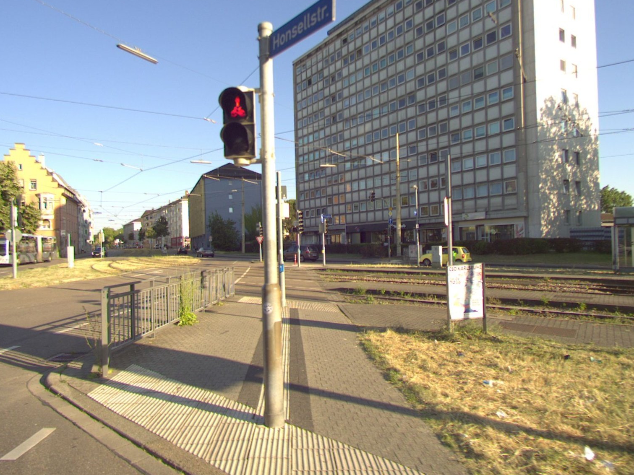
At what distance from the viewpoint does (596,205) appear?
153 ft

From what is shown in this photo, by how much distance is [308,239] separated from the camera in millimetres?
69602

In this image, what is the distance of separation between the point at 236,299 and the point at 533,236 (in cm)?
3574

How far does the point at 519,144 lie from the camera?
131ft

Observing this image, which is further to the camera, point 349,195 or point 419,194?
point 349,195

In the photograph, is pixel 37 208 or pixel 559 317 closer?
pixel 559 317

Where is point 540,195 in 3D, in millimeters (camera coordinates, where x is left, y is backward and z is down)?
(-20308, -39419, -3756)

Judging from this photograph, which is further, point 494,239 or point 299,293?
point 494,239

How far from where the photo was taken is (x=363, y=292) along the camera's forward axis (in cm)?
1402

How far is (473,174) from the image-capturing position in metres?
44.1

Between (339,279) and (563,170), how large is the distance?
33.6m

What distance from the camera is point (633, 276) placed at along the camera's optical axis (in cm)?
1775

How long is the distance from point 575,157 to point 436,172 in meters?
13.6

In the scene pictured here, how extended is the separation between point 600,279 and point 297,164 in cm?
5588

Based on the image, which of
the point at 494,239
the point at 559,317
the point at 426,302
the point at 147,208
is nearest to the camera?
the point at 559,317

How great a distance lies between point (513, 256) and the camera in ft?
112

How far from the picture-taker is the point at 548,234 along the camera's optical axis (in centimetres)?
4004

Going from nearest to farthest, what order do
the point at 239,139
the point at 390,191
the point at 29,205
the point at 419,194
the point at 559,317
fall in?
the point at 239,139 → the point at 559,317 → the point at 419,194 → the point at 390,191 → the point at 29,205

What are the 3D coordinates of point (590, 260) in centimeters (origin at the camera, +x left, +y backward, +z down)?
(-1892, -3019, 156)

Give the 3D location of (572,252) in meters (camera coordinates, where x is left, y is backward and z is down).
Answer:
(-19.30, -32.84, 1.12)

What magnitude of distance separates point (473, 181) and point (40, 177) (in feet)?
241

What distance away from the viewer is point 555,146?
136 feet

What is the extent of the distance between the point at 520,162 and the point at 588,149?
11.5 metres
